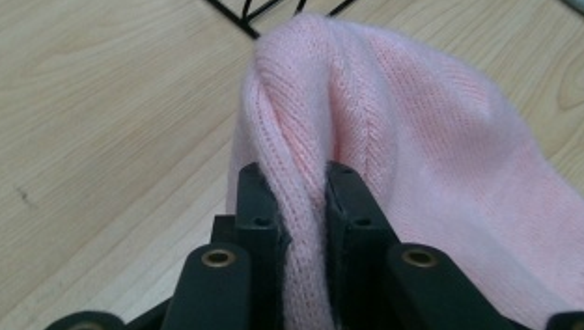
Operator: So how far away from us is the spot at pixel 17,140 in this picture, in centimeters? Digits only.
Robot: 20.1
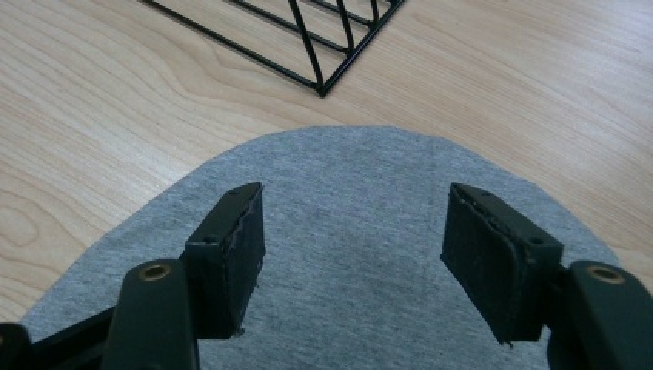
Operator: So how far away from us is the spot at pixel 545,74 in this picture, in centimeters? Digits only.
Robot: 20.2
